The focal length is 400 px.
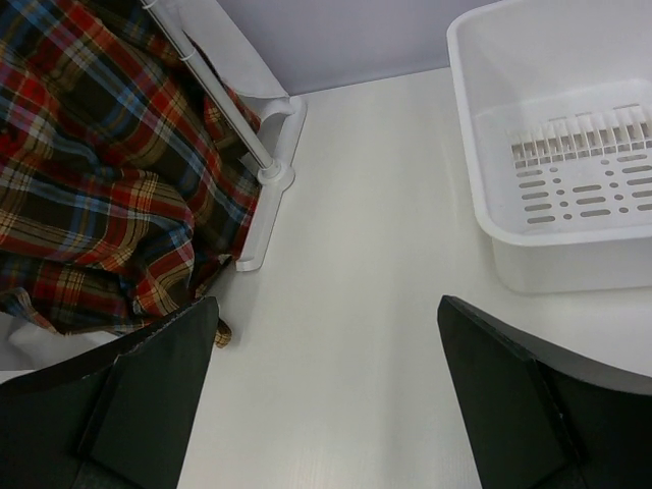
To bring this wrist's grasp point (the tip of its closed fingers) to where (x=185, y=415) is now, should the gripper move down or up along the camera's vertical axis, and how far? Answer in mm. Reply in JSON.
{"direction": "down", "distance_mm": 30}

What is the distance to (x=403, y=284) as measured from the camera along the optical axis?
0.520m

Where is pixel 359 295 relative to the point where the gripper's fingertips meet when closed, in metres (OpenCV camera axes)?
(0.040, 0.043, 0.383)

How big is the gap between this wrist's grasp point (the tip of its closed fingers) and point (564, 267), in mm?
312

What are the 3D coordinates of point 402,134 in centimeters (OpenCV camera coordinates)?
(11.9, -18.7, 65.4)

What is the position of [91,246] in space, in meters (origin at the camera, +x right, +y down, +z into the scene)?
(-0.267, -0.003, 0.442)

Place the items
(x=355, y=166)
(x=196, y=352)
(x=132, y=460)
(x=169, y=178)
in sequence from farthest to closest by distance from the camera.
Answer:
(x=355, y=166) > (x=169, y=178) > (x=196, y=352) > (x=132, y=460)

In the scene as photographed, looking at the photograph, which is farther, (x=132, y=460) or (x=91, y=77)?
(x=91, y=77)

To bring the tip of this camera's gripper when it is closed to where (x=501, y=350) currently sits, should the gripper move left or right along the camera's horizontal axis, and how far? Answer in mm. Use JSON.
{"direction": "right", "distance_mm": 43}

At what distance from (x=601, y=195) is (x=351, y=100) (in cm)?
44.5

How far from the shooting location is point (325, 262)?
0.577 metres

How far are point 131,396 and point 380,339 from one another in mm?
427

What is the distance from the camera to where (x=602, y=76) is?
538 millimetres

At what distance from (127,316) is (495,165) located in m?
0.524

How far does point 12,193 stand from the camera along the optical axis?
379 mm

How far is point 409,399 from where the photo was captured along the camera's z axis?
44.8 cm

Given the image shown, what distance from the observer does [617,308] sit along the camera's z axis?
0.423 meters

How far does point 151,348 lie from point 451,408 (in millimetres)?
405

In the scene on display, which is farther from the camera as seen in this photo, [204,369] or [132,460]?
[204,369]

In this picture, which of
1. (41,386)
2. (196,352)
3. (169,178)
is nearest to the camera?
(41,386)

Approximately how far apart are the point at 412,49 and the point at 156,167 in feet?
1.627

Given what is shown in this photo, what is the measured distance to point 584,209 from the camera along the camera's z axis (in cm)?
46.8

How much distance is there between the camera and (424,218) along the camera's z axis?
561 millimetres

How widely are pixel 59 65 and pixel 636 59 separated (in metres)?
0.685

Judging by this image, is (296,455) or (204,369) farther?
(296,455)

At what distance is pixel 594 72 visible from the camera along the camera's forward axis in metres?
0.536

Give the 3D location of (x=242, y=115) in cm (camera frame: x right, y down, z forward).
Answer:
(-12.9, -19.8, 59.0)
